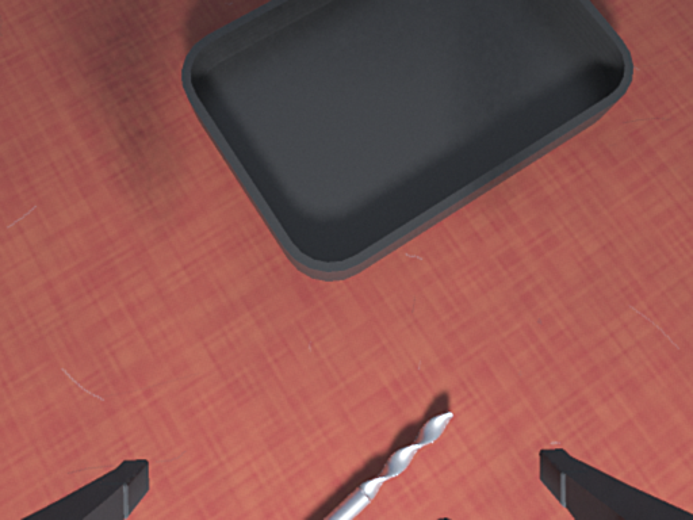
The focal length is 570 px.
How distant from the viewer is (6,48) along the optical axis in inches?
10.52

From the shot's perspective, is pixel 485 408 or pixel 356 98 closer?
pixel 485 408

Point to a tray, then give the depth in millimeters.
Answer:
[394, 110], 261 millimeters

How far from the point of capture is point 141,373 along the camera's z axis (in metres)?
0.235

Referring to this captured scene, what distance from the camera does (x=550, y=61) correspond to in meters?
0.269

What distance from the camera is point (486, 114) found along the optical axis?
262 millimetres

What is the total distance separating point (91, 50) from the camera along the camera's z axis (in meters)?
0.268

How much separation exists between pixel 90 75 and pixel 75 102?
0.015 metres

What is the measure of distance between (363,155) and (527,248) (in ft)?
0.272

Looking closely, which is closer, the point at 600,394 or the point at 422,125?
the point at 600,394

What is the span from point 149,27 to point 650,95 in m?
0.238

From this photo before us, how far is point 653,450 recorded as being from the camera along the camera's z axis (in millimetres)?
233

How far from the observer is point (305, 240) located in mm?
246

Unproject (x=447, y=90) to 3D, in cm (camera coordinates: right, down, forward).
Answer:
(4.6, -7.8, 26.4)

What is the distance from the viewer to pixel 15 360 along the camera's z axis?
0.235m

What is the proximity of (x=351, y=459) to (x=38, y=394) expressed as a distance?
0.129 metres

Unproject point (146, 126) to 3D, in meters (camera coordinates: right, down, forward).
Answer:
(-0.090, -0.060, 0.260)
